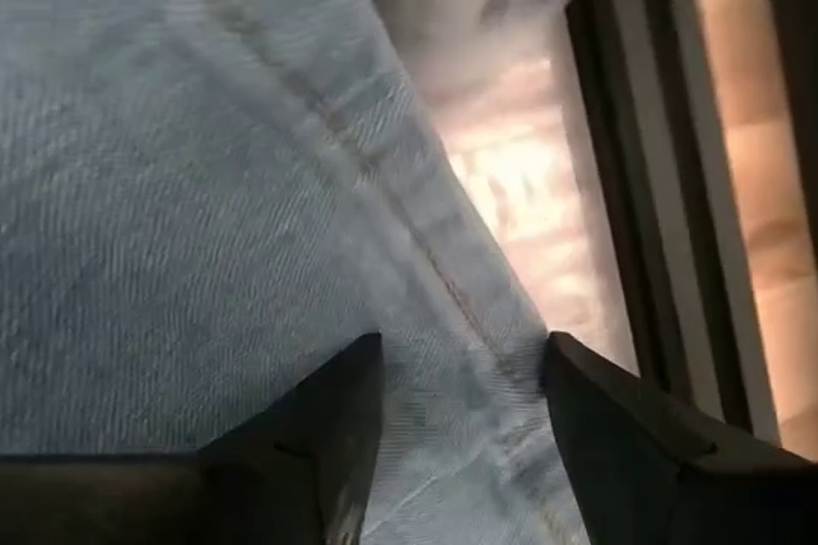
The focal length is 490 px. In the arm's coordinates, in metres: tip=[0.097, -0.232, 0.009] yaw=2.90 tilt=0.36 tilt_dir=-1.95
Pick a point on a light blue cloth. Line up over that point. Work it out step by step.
Light blue cloth: at (203, 217)
Where the gripper would land: (464, 356)
Error right in the image: about -0.054 m
Error up in the image: about 0.030 m
Image right, in the arm's axes = (cos(yaw), sin(yaw)) = (cos(2.90), sin(2.90)) = (-0.971, 0.239)
Image up, in the arm's axes = (-sin(yaw), cos(yaw)) = (-0.239, -0.971)
Move = error right * image right + error up * image up = -0.054 * (-0.971, 0.239) + 0.030 * (-0.239, -0.971) = (0.045, -0.042) m
New position = tip + move = (0.097, -0.232) + (0.045, -0.042) = (0.142, -0.274) m
Distance to move = sqrt(0.045^2 + (-0.042)^2) = 0.062 m
Lined up before the move (within 0.02 m)? 0.062 >= 0.02, so no
